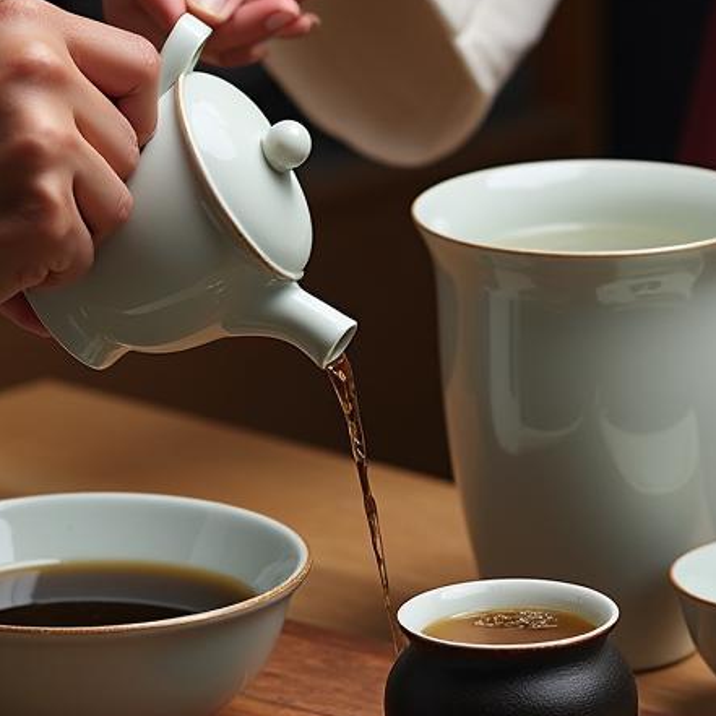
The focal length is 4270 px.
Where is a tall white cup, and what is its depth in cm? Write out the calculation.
Pixel: (599, 369)
Edge pixels: (585, 159), (634, 663)
Size in pixels = √((634 − 585)² + (663 − 159)²) = 506 px
Actual size ≈ 18.4 cm
Distance from the camera = focal length × actual size ÷ size in pixels = 4270 × 18.4 ÷ 506 = 155.3 cm
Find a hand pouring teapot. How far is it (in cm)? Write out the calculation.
Pixel: (203, 231)
Edge pixels: (168, 351), (210, 28)
Size in pixels = √((210 − 168)² + (351 − 28)²) = 326 px
Actual size ≈ 10.8 cm
Distance from the camera = focal length × actual size ÷ size in pixels = 4270 × 10.8 ÷ 326 = 141.5 cm
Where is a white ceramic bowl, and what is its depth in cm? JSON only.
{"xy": [81, 663], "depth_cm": 138.5}
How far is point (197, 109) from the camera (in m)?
1.411
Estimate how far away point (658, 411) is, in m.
1.542
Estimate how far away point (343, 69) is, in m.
1.960
